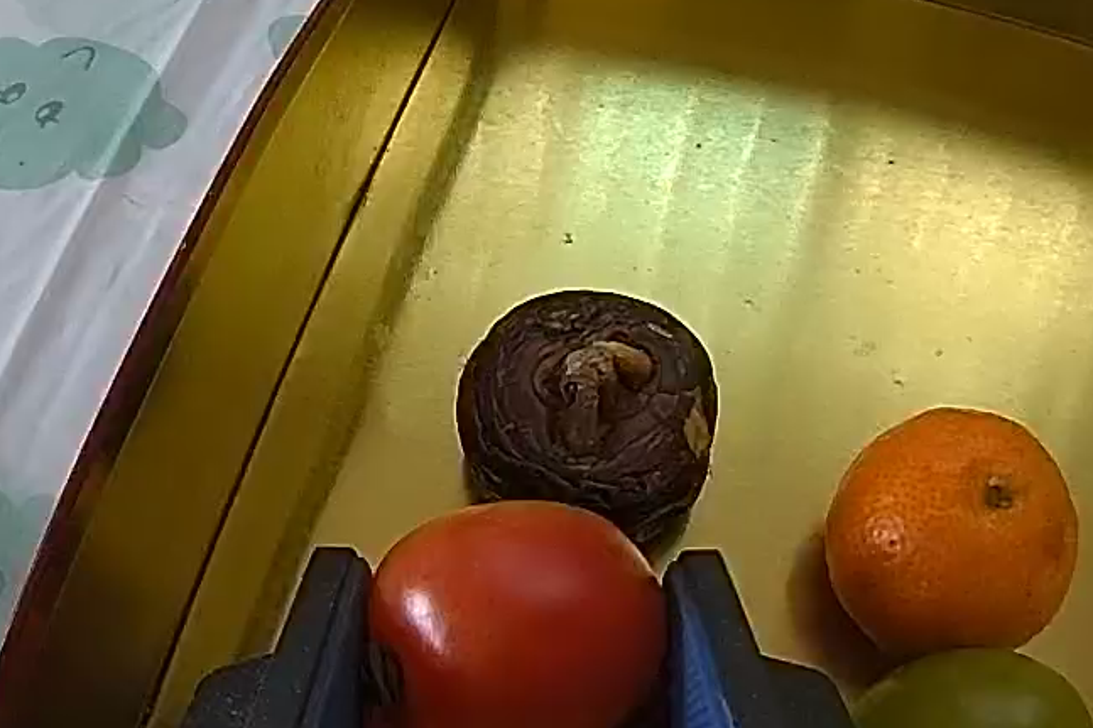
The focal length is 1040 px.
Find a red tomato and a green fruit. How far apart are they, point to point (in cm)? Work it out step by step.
Red tomato: pixel (521, 617), depth: about 10.4 cm
Green fruit: pixel (999, 725), depth: about 11.0 cm
Gap across the image: about 6.1 cm
Depth gap = 11.0 - 10.4 = 0.6 cm
Total distance = sqrt(gap across the image^2 + depth gap^2) = sqrt(6.1^2 + 0.6^2) = 6.1 cm
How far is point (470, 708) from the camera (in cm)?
10.3
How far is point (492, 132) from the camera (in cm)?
20.5
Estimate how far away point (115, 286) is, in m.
0.188
